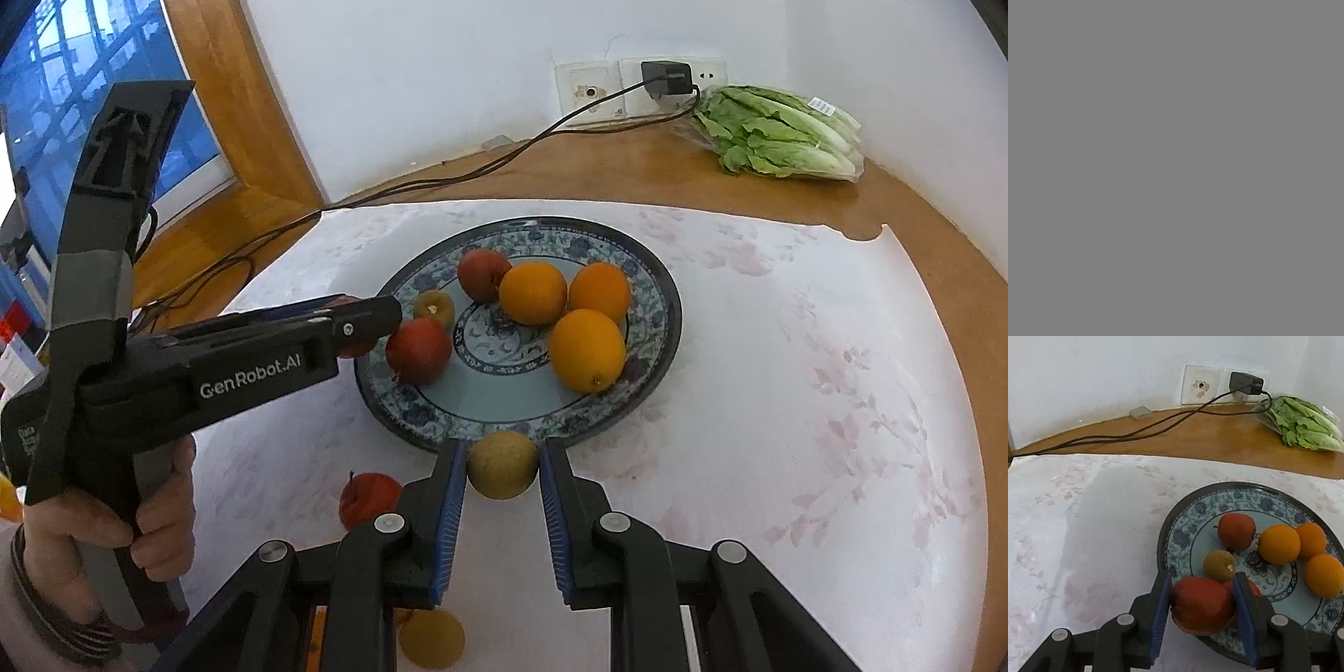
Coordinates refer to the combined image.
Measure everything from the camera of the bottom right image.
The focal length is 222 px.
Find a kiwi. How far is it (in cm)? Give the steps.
Location: (1218, 565)
Edges: (1202, 566), (1235, 566)
Apparent size = 1235 - 1202 = 33 px
Actual size ~ 2.3 cm
Depth = focal length * actual size / apparent size = 222 * 2.3 / 33 = 15.5 cm
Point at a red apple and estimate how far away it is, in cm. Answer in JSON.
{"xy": [1202, 610], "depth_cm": 10.1}
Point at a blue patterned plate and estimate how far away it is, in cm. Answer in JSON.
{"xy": [1281, 497], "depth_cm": 22.7}
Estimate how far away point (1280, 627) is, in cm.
7.2
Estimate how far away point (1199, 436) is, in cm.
34.0
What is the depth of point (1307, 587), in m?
0.17
